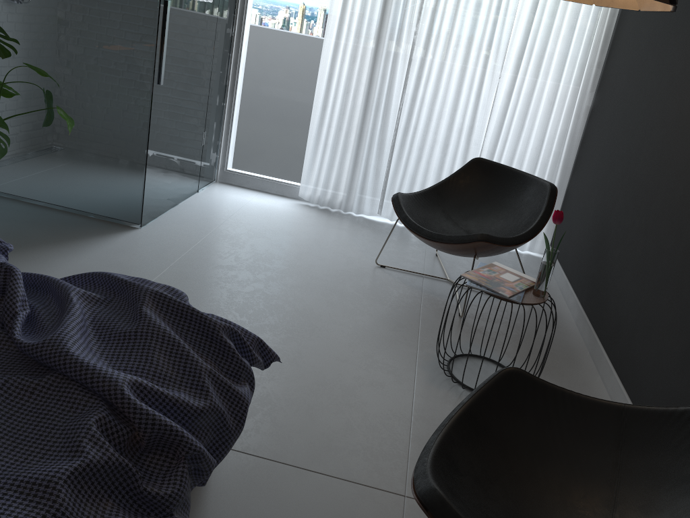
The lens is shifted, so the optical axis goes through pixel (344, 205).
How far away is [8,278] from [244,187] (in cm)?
317

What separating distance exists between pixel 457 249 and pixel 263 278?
1.01 meters

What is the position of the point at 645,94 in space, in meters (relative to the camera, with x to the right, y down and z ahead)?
(1.51, -0.56, 2.99)

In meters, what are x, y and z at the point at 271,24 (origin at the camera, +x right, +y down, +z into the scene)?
(-0.53, -1.29, 4.25)

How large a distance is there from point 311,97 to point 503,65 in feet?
4.47

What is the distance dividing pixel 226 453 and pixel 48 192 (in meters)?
2.68

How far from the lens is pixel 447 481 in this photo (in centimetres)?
139

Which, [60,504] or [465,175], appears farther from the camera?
[465,175]

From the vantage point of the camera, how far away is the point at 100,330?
1.32 metres

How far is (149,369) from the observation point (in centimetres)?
124

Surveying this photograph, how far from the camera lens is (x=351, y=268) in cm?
343

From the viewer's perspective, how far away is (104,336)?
51.4 inches

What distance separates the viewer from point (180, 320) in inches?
55.5

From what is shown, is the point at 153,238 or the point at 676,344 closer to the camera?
the point at 676,344

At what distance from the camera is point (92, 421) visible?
41.1 inches

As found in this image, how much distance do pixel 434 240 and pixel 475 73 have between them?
57.4 inches

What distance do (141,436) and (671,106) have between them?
2.54 meters

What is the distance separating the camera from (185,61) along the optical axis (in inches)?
139

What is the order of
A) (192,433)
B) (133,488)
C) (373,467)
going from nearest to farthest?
(133,488) < (192,433) < (373,467)

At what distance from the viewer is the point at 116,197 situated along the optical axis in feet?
11.2

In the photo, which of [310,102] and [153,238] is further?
[310,102]

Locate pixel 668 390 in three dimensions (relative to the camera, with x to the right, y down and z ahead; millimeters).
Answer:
(1152, 659, 2123)

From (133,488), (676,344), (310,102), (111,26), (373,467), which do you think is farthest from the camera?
(310,102)
